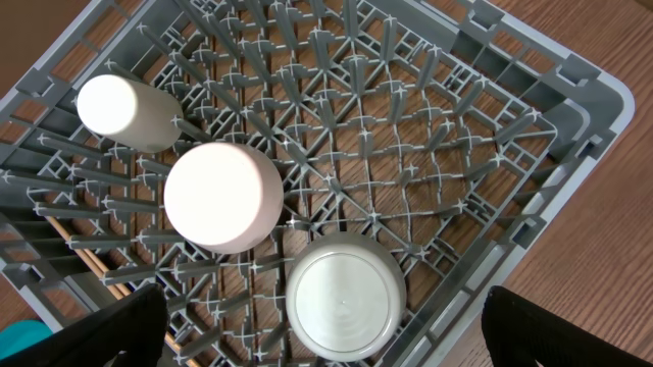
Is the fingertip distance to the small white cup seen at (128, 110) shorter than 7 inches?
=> no
